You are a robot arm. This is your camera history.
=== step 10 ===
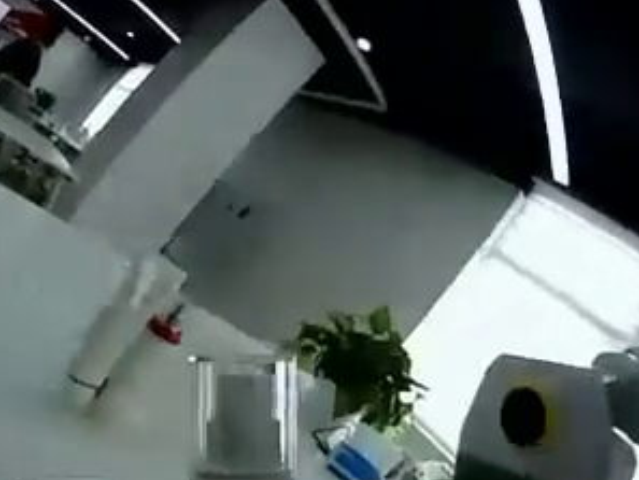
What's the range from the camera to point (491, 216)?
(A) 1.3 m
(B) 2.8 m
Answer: B
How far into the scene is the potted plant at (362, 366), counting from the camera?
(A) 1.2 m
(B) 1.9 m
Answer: A
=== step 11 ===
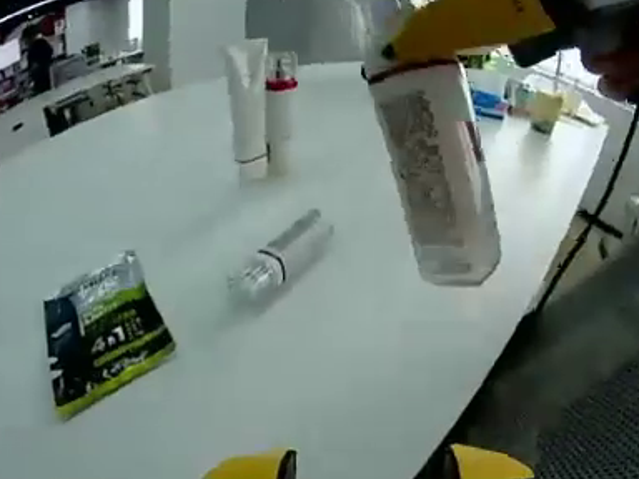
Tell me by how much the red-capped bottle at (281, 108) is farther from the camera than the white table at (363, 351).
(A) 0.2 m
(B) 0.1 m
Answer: A
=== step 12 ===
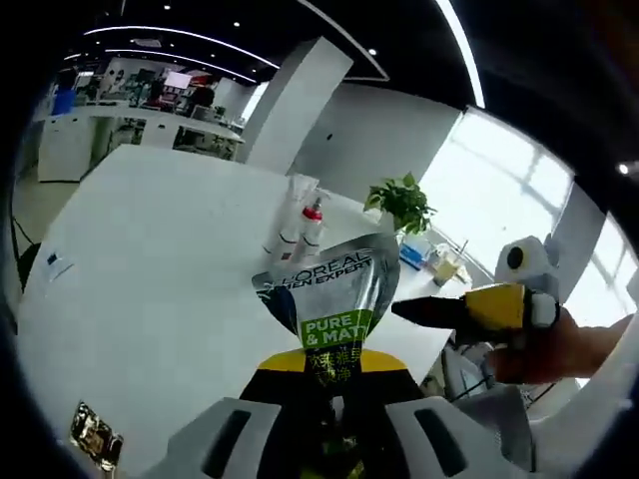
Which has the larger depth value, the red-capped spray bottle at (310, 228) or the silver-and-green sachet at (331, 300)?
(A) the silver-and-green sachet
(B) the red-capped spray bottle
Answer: B
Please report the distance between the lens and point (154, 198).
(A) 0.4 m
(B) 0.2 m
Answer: A
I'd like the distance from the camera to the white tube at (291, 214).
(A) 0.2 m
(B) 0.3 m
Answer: B
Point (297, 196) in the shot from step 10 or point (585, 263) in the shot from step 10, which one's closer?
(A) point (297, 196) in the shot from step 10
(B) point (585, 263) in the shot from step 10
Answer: B
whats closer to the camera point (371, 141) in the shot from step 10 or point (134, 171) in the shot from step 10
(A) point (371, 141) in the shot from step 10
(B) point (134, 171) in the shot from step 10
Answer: B
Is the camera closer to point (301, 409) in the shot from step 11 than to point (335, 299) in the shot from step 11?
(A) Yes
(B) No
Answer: A
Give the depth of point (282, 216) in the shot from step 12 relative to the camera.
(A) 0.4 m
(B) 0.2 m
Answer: A
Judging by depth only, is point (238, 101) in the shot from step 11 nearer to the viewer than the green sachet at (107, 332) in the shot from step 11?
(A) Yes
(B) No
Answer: B
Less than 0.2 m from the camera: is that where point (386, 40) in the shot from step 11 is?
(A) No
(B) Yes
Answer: B
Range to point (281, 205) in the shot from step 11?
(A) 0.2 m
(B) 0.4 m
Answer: B
